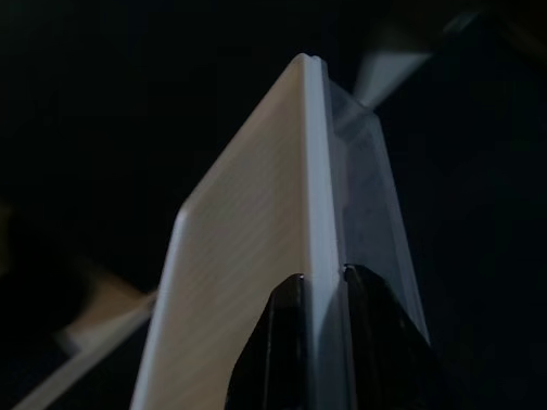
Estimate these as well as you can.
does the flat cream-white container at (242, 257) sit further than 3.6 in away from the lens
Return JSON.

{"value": true}

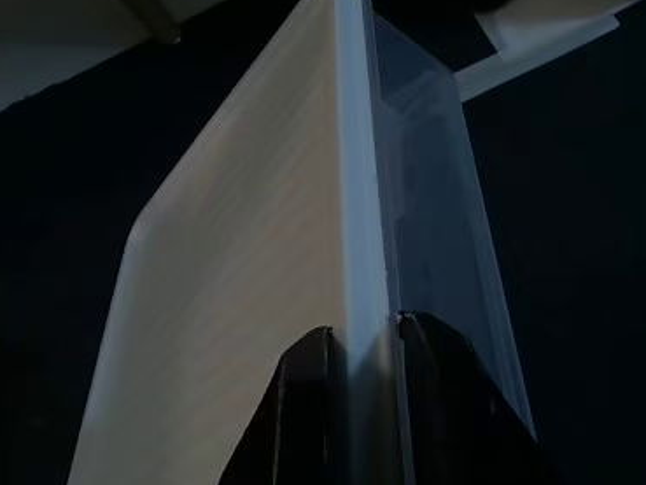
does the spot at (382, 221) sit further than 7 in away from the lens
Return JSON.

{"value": false}

